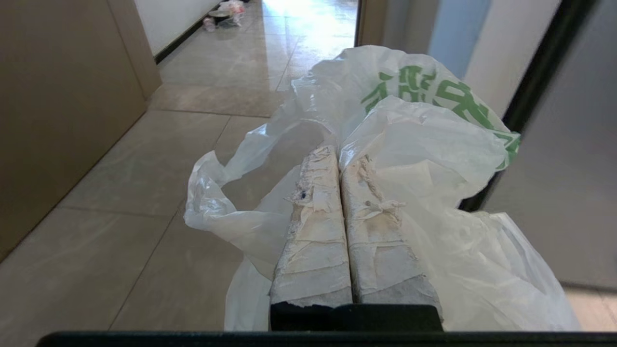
Q: Find out if the spot at pixel (100,205) is farther than 80cm from the camera
True or false?
A: true
Q: distance camera the spot at pixel (416,80)
I need it in centimeters.
A: 20.2
Q: Check the photo: how much farther is the spot at pixel (78,81) than the spot at pixel (143,253) in centimeters?
A: 17.1
Q: What's the 3D distance the spot at pixel (50,298) to the spot at pixel (100,205) in centimeters?
A: 31.7
Q: Is the spot at pixel (324,82) nearer than 30cm to the camera or not? True or false?
A: true
